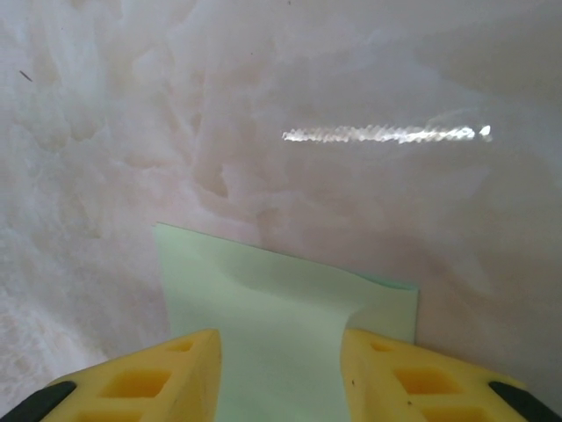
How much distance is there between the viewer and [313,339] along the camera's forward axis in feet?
0.32

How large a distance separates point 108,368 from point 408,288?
0.216ft

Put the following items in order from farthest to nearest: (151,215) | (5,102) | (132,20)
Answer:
(5,102)
(151,215)
(132,20)

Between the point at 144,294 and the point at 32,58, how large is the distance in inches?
4.32

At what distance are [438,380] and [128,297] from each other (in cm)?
13.2

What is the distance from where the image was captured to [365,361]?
7.2 centimetres

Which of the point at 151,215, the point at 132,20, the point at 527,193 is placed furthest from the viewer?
the point at 151,215

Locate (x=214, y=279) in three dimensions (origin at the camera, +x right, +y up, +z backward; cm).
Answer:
(-2.2, -2.2, -11.6)

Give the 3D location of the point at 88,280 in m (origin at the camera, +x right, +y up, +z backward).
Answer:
(-0.098, -0.034, -0.174)

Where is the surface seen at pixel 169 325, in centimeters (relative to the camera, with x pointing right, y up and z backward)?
(-4.6, -4.6, -14.2)

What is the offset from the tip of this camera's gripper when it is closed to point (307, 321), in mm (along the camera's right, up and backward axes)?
(7, 5, -5)

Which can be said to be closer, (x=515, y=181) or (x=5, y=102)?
(x=515, y=181)

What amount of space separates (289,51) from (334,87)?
0.046 feet

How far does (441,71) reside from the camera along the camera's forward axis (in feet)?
0.20

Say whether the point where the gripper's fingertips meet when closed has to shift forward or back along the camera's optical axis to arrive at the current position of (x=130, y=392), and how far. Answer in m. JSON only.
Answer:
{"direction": "back", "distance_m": 0.022}

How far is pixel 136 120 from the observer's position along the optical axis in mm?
116

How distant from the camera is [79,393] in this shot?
0.198ft

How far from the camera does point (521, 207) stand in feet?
0.20

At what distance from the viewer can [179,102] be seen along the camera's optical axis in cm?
10.2

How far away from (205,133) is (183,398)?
0.223 feet

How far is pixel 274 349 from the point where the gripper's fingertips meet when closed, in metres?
0.02

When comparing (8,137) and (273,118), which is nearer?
(273,118)

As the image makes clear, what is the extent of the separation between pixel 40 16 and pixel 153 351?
13.6 cm

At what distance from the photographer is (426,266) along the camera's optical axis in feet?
0.24

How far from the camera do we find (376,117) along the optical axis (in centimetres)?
7.1

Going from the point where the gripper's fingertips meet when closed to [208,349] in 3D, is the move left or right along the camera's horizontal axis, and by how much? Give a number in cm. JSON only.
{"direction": "left", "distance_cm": 1.7}

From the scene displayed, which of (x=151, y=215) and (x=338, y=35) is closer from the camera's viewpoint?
(x=338, y=35)
